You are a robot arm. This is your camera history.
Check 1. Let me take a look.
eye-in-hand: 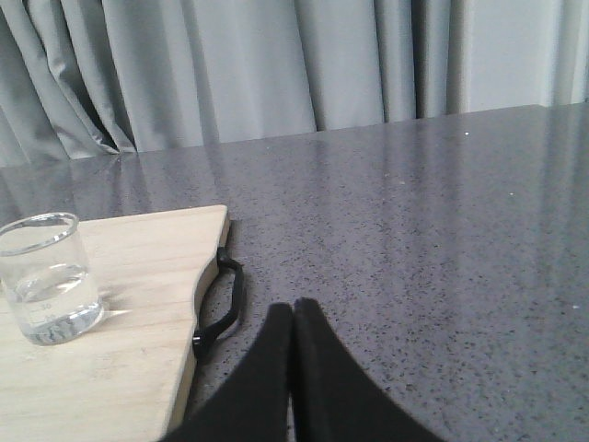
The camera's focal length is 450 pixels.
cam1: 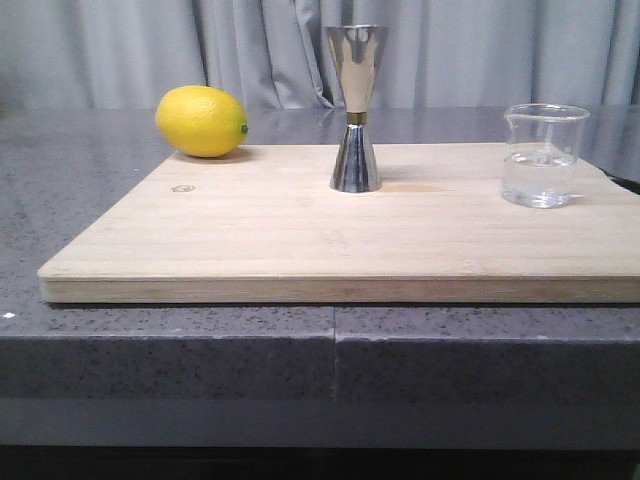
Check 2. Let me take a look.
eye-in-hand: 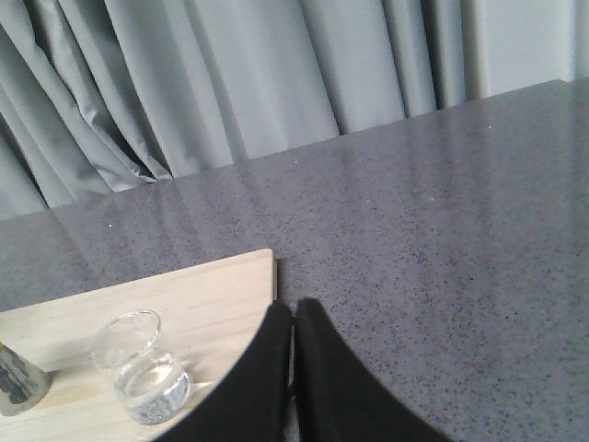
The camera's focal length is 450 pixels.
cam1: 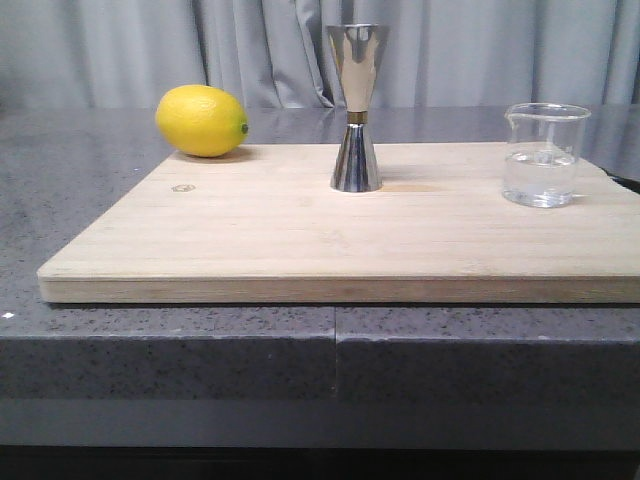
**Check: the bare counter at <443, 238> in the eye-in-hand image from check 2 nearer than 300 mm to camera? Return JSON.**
{"estimate": false}

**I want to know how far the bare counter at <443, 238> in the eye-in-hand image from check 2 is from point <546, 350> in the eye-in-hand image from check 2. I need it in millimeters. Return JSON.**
{"estimate_mm": 149}

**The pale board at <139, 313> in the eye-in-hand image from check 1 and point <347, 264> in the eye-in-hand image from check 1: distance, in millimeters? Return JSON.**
{"estimate_mm": 146}

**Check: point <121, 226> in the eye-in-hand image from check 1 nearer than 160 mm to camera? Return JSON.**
{"estimate": false}

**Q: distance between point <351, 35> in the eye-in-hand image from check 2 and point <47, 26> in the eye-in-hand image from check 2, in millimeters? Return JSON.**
{"estimate_mm": 439}

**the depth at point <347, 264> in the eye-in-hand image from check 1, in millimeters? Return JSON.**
{"estimate_mm": 330}

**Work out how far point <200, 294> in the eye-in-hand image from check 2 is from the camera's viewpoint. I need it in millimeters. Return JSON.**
{"estimate_mm": 419}

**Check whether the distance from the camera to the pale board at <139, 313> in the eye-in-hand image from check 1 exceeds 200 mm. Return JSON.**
{"estimate": true}

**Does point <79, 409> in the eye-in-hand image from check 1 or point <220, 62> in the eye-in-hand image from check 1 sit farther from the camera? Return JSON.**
{"estimate": "point <220, 62> in the eye-in-hand image from check 1"}

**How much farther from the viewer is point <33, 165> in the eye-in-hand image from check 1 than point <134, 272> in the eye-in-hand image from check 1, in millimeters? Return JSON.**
{"estimate_mm": 410}

